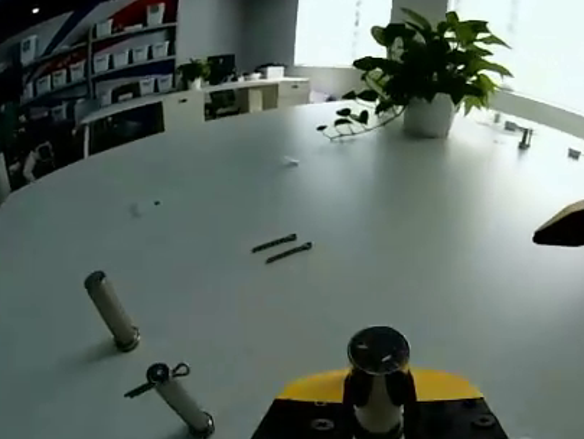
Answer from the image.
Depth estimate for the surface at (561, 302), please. about 0.200 m
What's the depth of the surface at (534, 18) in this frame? about 1.360 m
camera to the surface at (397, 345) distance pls about 0.087 m
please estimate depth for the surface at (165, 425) about 0.155 m
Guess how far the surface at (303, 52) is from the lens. about 3.823 m
